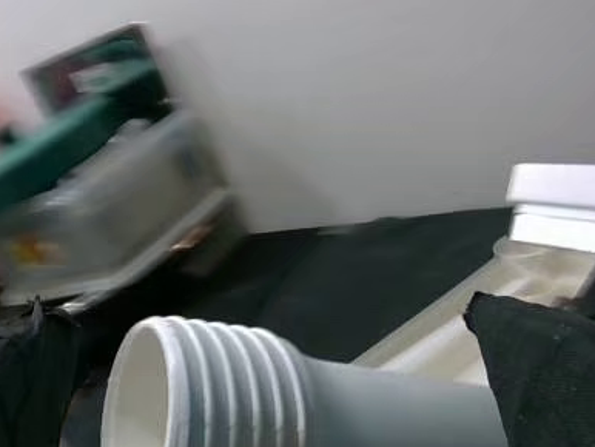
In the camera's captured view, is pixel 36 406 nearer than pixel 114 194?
Yes

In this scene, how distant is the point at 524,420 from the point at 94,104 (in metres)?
0.905

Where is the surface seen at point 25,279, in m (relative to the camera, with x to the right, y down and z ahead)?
(-0.396, 0.082, 0.877)

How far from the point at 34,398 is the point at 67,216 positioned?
750 millimetres

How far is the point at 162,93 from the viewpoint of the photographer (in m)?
0.898

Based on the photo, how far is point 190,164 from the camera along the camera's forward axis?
2.960ft

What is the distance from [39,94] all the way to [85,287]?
0.370 metres

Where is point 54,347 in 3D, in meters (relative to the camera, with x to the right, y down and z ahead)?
(-0.035, 0.018, 0.087)

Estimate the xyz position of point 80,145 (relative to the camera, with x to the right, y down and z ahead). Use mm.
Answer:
(-293, -106, 833)

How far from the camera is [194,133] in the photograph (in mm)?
907

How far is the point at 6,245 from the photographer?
0.849 m

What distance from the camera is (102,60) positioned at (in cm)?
91.3

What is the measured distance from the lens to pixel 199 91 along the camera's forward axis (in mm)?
916

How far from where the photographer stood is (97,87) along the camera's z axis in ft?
3.089

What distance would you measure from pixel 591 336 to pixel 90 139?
33.03 inches

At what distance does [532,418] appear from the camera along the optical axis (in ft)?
0.284

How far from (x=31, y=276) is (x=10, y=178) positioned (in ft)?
0.514

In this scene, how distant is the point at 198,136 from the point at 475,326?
2.750ft

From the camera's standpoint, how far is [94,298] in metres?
0.816
